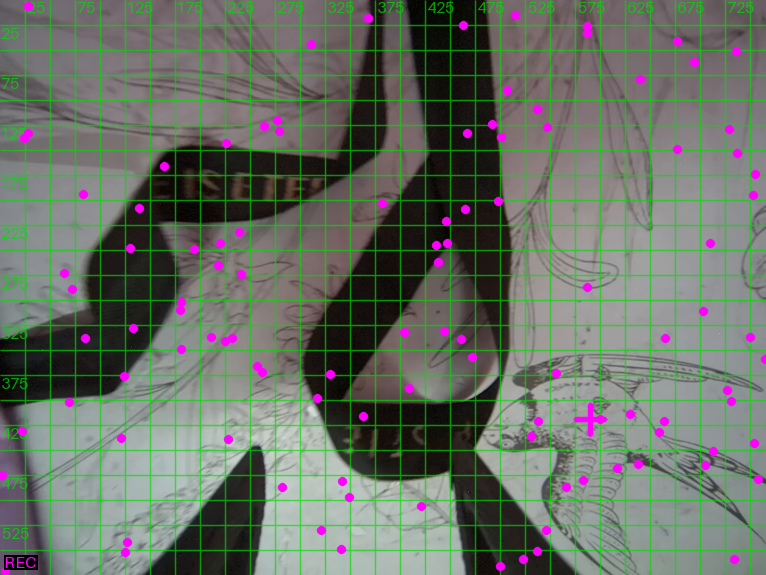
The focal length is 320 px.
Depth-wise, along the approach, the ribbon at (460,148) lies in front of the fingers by 6.4 cm.
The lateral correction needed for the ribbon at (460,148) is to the right.
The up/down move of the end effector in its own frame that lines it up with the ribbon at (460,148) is 7.4 cm up.
